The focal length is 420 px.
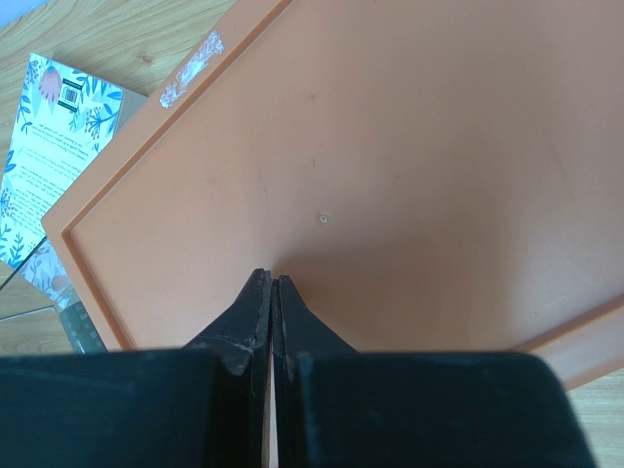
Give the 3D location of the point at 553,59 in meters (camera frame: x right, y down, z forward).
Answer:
(0.067, -0.048, 0.120)

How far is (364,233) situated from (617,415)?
21.2 cm

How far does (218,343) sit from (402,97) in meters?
0.096

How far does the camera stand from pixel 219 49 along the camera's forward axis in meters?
0.150

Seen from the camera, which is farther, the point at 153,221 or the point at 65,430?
the point at 153,221

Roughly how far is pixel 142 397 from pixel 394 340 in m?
0.119

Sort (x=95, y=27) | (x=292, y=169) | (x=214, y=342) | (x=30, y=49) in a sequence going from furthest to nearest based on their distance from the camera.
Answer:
(x=30, y=49) → (x=95, y=27) → (x=292, y=169) → (x=214, y=342)

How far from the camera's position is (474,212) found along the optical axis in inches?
5.12

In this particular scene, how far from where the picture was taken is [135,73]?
0.345 meters

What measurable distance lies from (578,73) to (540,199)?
35 mm

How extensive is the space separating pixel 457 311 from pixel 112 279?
14.3 centimetres

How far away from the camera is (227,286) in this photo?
16.1cm

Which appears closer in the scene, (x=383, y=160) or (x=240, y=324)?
(x=240, y=324)

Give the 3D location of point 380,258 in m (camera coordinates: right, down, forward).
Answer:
(0.022, 0.008, 0.141)

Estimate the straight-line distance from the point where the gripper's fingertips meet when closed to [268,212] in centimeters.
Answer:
2.5

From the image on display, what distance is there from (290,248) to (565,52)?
0.100m

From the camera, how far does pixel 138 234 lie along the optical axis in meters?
0.174

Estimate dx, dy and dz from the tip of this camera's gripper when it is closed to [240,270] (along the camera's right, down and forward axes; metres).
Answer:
(-0.016, -0.003, 0.010)

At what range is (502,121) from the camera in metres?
0.126

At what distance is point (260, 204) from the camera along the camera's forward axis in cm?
15.4

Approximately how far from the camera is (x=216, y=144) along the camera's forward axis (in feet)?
0.517

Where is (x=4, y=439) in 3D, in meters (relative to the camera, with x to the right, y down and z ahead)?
(-0.022, 0.015, 0.029)

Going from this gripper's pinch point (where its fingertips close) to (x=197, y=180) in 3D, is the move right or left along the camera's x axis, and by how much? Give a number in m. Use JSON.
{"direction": "left", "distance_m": 0.033}

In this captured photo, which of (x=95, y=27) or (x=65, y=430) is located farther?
(x=95, y=27)

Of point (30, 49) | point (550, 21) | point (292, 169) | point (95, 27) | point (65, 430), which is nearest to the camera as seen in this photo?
point (65, 430)

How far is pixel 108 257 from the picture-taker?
18.1 centimetres

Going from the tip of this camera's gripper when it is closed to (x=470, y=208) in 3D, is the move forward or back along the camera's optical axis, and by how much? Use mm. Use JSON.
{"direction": "back", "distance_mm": 19}
